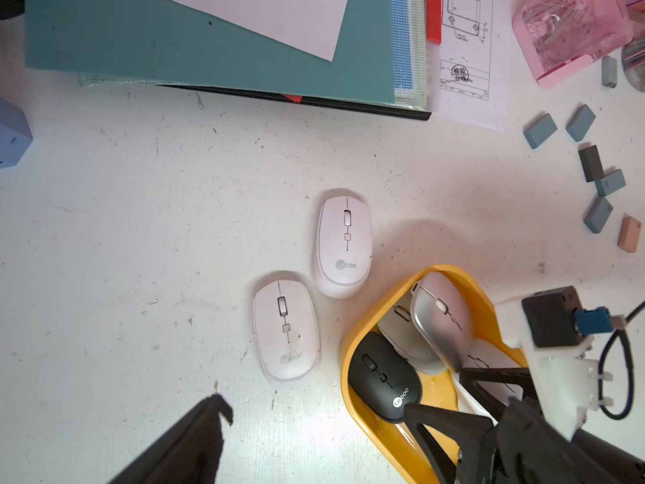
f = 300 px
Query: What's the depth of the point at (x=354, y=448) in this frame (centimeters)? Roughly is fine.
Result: roughly 32 cm
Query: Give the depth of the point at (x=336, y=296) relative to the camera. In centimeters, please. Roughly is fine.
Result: roughly 32 cm
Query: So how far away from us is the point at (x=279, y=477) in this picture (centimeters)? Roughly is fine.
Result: roughly 31 cm
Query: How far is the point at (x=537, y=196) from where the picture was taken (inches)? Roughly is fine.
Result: roughly 15 in
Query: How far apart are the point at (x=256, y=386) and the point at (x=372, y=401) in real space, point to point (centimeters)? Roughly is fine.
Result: roughly 12 cm
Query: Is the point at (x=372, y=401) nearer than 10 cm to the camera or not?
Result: no
